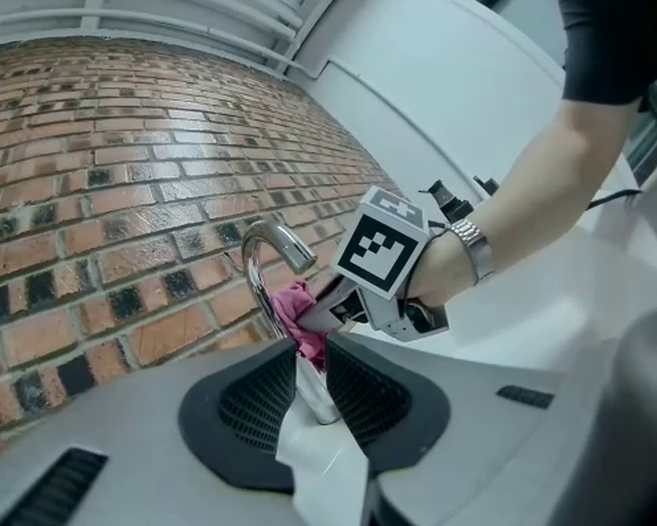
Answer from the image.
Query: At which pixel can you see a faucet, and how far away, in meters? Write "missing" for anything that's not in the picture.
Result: [285, 245], 0.159 m
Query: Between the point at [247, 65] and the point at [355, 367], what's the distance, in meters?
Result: 1.762
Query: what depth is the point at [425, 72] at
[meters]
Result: 0.965
